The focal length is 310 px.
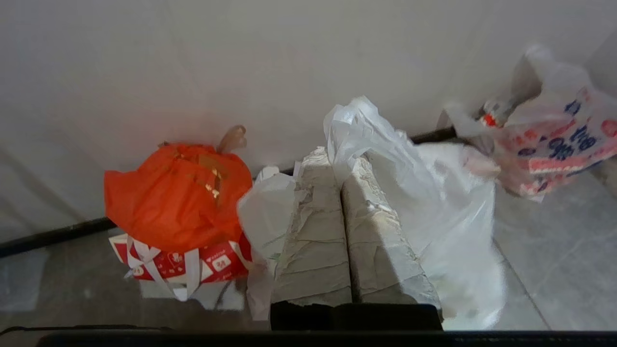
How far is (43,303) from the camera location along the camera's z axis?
0.698m

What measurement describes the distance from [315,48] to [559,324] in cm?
75.9

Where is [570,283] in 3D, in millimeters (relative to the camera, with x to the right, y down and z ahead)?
(593, 242, 698)

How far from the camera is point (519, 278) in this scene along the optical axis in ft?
2.318

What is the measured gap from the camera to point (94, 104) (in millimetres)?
501

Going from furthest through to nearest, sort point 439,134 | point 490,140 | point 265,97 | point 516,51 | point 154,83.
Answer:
point 439,134
point 490,140
point 516,51
point 265,97
point 154,83

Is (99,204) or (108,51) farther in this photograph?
(99,204)

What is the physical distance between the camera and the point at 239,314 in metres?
0.682

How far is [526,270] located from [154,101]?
861 mm

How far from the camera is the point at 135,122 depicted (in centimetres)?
55.5

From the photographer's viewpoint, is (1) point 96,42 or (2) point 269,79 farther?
(2) point 269,79

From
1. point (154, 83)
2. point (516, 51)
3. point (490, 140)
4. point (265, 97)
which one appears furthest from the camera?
point (490, 140)

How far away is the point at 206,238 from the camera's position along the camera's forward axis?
0.531m

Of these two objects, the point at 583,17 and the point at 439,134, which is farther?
the point at 439,134

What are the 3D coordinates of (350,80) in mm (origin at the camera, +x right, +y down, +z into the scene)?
(83, -191, 621)

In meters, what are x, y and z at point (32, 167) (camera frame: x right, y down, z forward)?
(-0.511, -0.016, 0.573)

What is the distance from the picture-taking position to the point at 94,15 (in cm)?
39.7

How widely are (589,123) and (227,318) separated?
2.944 feet

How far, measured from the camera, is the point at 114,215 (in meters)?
0.492

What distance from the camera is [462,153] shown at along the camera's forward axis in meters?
0.721

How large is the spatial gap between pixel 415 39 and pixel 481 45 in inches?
6.79

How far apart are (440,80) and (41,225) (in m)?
0.980

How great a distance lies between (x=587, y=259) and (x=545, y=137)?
0.311 metres
